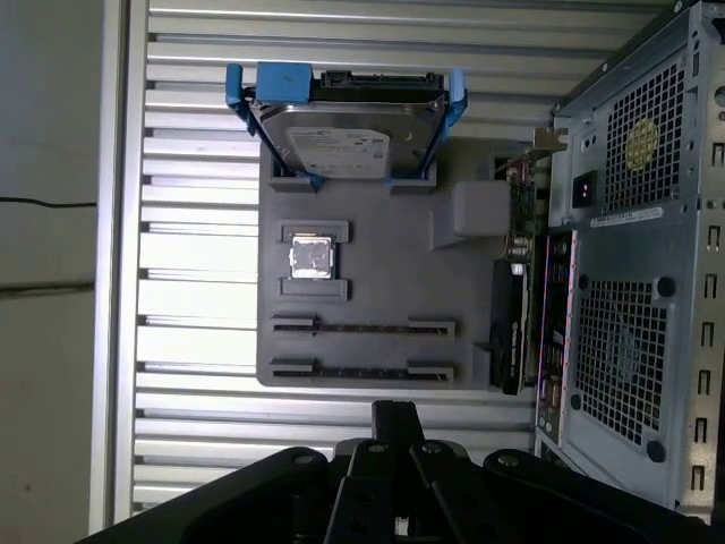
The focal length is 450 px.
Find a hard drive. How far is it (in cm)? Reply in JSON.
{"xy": [343, 125], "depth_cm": 24.0}
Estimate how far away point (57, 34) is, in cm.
119.2
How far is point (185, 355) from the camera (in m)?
0.375
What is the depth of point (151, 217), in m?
0.373
